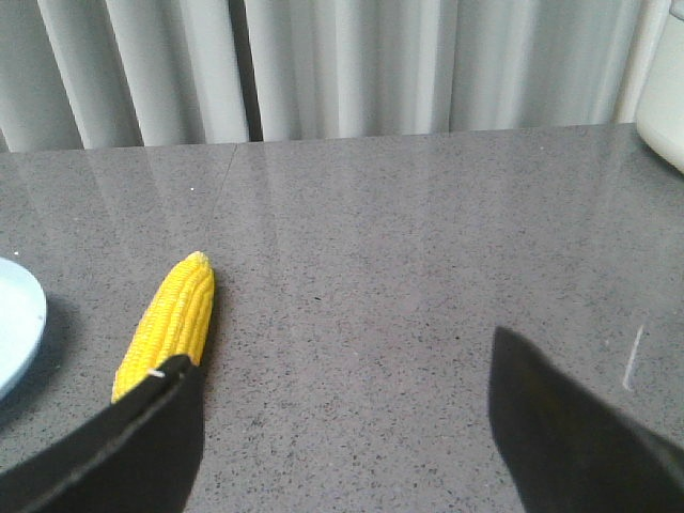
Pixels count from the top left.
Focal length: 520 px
What side-to-side motion aligns the claw with the plate @ (x=22, y=296)? Answer: Left 27.9 cm.
Does the end effector need a leftward or rightward shift to align with the corn @ (x=174, y=323)? Answer: Left.
How much reach is still needed along the approach axis to get level with the plate @ (x=22, y=296)? Answer: 31.5 cm.
Would moving the gripper 52 cm in its pointing direction leave it still before the corn @ (x=174, y=323)? Answer: No.
